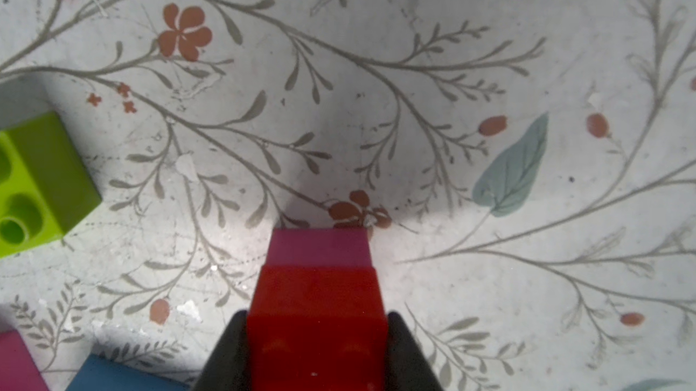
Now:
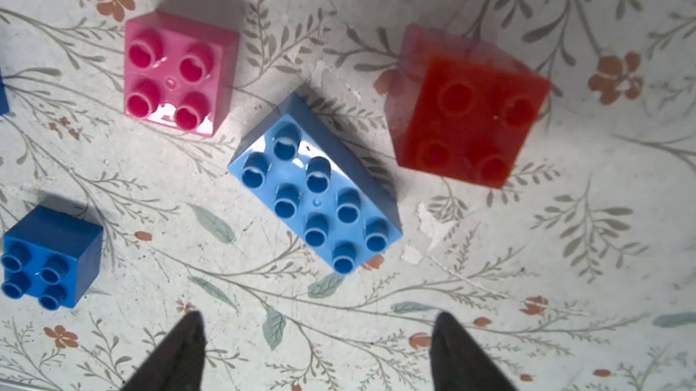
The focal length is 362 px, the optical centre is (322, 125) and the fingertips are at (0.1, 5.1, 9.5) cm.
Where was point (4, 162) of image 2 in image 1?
out of view
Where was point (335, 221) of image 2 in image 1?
out of view
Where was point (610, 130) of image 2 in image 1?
[390, 261]
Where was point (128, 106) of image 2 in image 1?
out of view
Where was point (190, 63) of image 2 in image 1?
out of view
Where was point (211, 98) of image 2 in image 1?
out of view
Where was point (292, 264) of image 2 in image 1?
out of view
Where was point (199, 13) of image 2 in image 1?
out of view
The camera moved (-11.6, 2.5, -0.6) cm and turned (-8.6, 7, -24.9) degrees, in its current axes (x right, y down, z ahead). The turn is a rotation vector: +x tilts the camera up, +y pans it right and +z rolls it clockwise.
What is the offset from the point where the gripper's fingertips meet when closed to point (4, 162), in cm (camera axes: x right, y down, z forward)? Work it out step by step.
Match in image 1: out of view, so can't triangulate
Depth ≈ 16.0 cm
Right of the camera = (x − centre x) × depth / focal length = (4 − 322) × 16.0 / 362 = -14.1 cm
Down from the camera = (y − centre y) × depth / focal length = (162 − 125) × 16.0 / 362 = 1.6 cm
Offset = (right, down, depth) − fingertips = (-14.1, 1.6, 16.0) − (0.1, 5.1, 9.5) = (-14.2, -3.5, 6.5) cm
Is that point where the fingertips would close? no
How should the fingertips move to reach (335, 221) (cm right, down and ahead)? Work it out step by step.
Match in image 1: out of view, so can't triangulate
Depth ≈ 13.7 cm
Right of the camera ≈ 0.5 cm
Down from the camera ≈ 3.4 cm
Offset = (right, down, depth) − fingertips = (0.5, 3.4, 13.7) − (0.1, 5.1, 9.5) = (0.4, -1.7, 4.2) cm
Is that point where the fingertips would close? no
